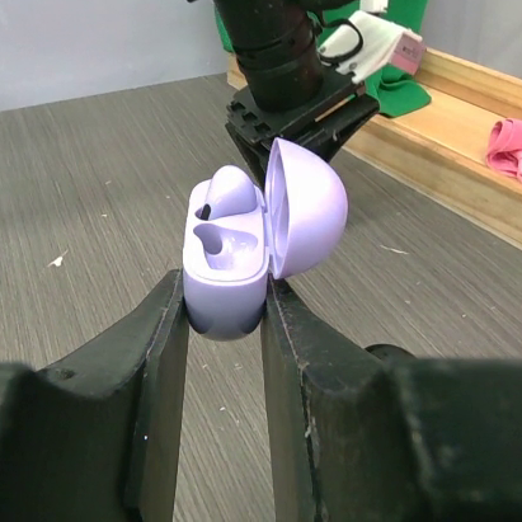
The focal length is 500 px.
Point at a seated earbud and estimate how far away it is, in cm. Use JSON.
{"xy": [231, 191], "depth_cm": 13.1}
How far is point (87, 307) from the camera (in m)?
0.383
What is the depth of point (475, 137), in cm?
58.6
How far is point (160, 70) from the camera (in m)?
0.758
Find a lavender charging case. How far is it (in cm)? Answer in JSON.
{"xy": [291, 233], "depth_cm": 10.7}
